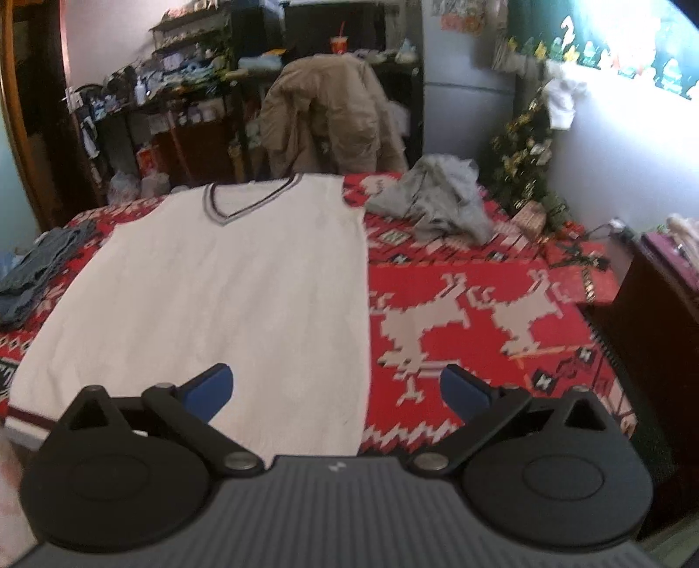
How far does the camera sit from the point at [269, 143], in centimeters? 121 cm
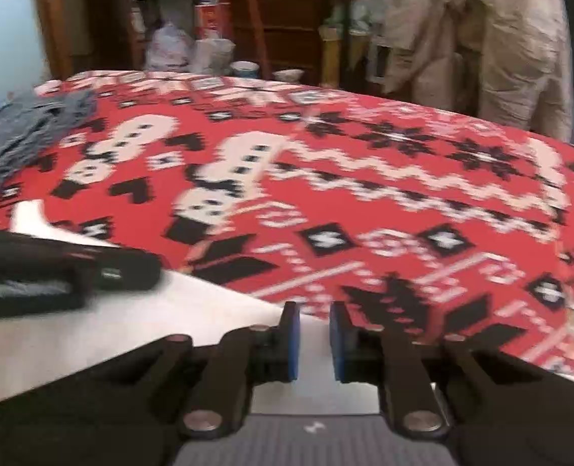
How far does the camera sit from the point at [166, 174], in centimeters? 28 cm
